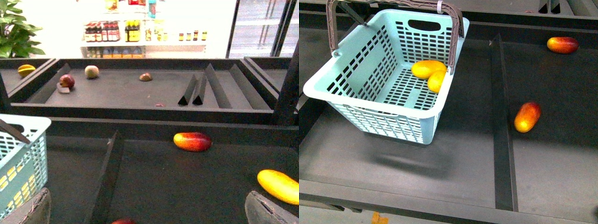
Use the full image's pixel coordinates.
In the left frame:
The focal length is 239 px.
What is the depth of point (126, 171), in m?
0.738
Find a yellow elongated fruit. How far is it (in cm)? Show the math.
Location: (283, 187)
Endpoints: (276, 198), (290, 177)
Size in the image = √((290 - 276)² + (198 - 177)²) = 25 px
Real size ≈ 6.5 cm
Distance from the camera = focal length · real size / size in the image = 239 · 6.5 / 25 = 62.1 cm
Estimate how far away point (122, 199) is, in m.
0.645
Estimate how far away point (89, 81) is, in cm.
145.9
